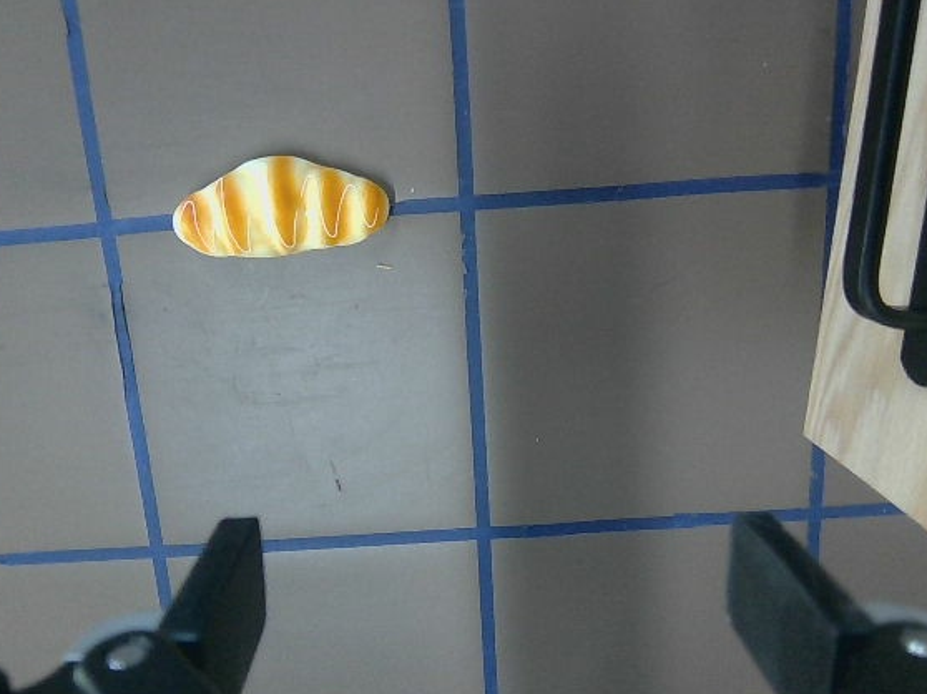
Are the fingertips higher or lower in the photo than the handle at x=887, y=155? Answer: Lower
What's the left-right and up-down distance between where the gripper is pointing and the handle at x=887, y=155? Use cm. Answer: Right by 14.6 cm, up by 7.8 cm
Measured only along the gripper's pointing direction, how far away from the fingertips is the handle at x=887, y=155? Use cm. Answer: 14.2 cm
